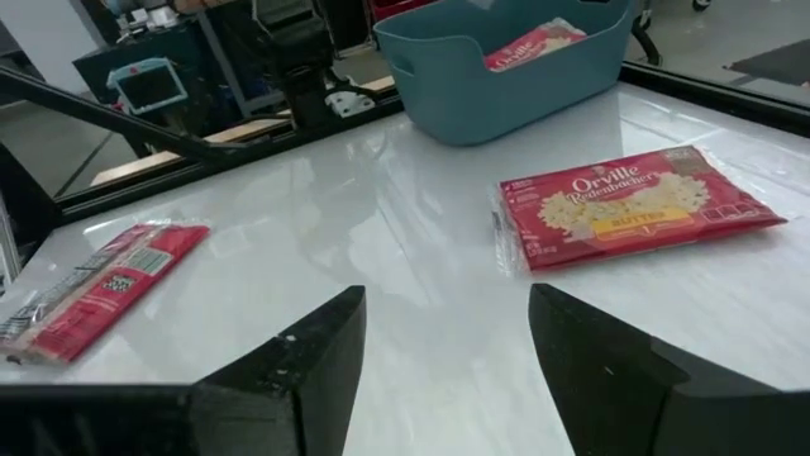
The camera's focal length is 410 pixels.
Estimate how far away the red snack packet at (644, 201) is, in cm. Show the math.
True size ≈ 15.5 cm
Edge pixels: (511, 226), (734, 185)
Size in the image = √((734 − 511)² + (226 − 185)²) = 227 px
Depth = focal length × true size ÷ size in the image = 410 × 15.5 ÷ 227 = 28.0 cm
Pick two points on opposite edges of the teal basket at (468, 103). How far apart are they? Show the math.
True size ≈ 25.5 cm
Edge pixels: (391, 72), (618, 72)
Size in the image = 618 − 391 = 227 px
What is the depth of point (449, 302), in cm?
27.1
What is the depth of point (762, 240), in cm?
25.6
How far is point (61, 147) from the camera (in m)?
3.39
